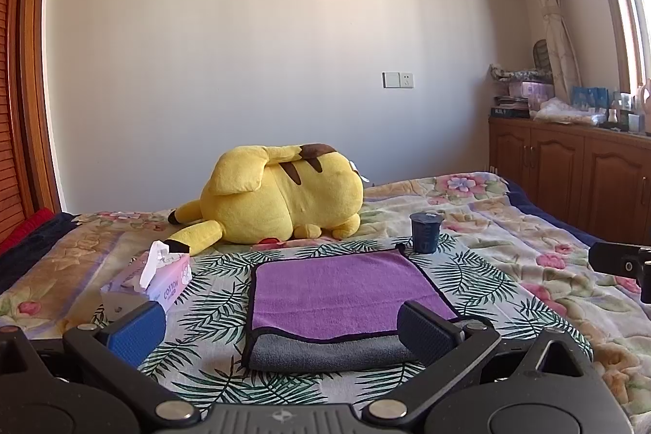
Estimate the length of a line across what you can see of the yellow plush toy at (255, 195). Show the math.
Physical size ≈ 44.3 cm
Opposite edges: (185, 203), (362, 184)
Size in pixels = √((362 − 185)² + (203 − 184)²) = 178 px
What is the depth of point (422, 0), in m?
1.526
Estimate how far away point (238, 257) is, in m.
0.674
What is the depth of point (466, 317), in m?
0.413
